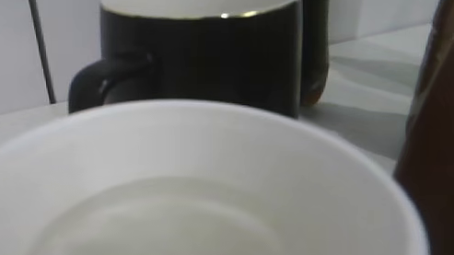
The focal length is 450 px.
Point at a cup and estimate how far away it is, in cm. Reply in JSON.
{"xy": [203, 43], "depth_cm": 15.6}
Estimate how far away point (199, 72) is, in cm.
16.0
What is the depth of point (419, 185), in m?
0.13
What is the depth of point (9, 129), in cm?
29.3
